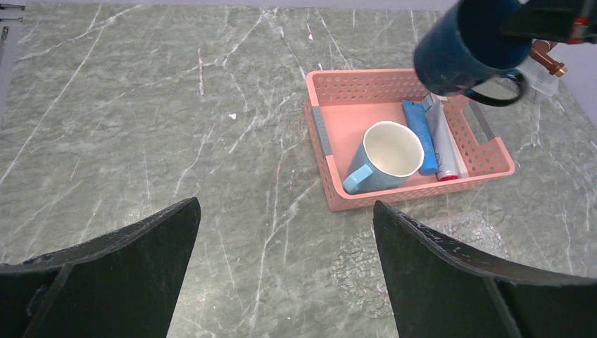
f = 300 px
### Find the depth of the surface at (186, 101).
499 mm

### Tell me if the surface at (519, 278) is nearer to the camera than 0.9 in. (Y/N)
N

